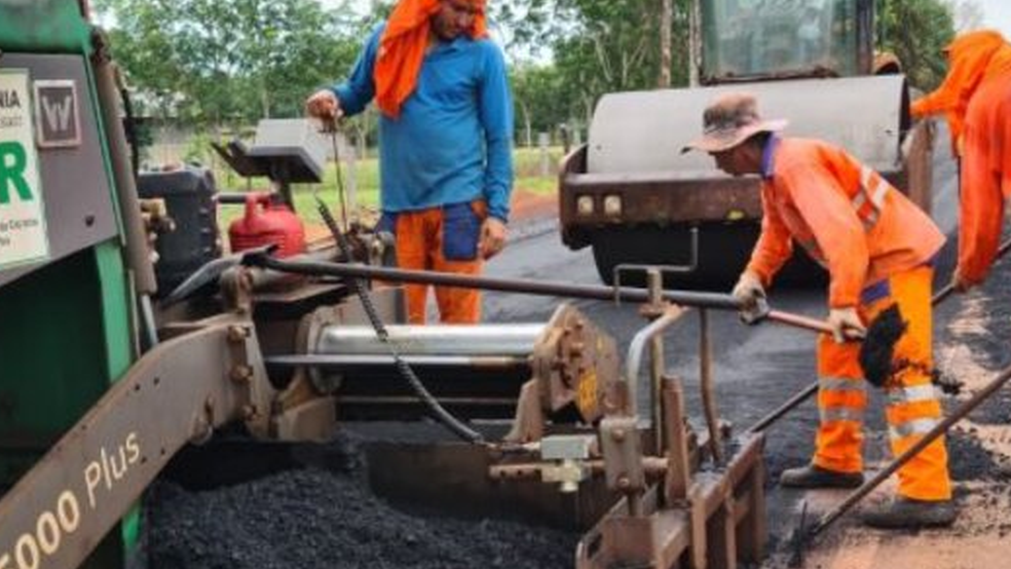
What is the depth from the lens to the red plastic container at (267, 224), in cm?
394.9
